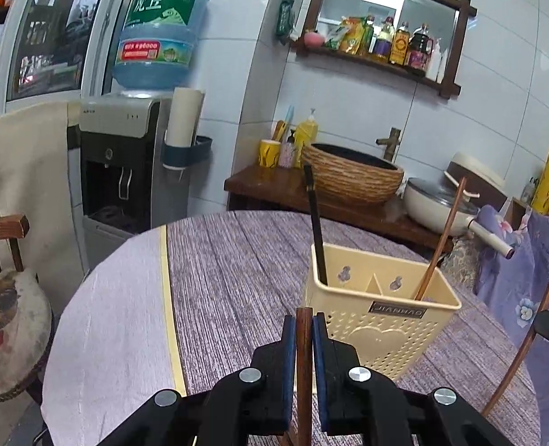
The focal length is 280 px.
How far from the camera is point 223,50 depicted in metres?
0.785

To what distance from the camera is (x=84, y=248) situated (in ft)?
2.851

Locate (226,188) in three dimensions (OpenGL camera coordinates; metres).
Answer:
(-0.157, 0.115, -0.895)

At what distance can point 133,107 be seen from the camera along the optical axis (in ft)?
2.061

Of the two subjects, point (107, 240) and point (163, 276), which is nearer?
point (163, 276)

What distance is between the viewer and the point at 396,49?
0.895 meters

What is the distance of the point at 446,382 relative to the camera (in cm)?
28.0

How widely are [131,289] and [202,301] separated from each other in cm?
10.9

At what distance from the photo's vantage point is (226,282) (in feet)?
1.360

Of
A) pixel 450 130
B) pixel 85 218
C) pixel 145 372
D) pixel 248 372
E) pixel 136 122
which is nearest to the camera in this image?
pixel 248 372

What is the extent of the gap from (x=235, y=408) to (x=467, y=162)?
46.16 inches

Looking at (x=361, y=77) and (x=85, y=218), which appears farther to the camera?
(x=361, y=77)

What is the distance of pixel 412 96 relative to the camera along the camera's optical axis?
1.020 meters

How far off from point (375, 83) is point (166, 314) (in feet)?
3.874

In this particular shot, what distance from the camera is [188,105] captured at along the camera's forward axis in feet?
2.210

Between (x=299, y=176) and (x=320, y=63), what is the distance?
1.783 ft

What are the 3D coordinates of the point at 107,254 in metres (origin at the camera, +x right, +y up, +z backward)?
(-0.593, -0.095, -0.843)

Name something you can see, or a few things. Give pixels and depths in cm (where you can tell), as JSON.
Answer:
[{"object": "brown chopstick", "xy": [304, 399]}, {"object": "round desk", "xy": [222, 273], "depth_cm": 43.0}, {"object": "cream utensil holder", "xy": [382, 322], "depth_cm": 20.7}]
